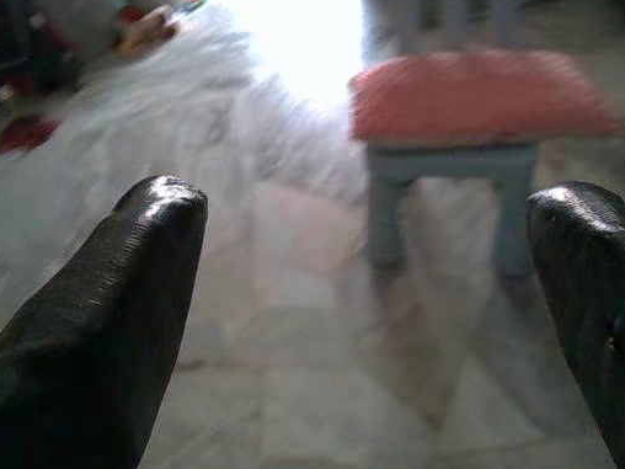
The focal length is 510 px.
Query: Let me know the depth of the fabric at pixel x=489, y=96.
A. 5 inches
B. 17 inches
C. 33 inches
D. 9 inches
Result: C
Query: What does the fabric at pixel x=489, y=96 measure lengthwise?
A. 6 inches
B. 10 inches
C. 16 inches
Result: C
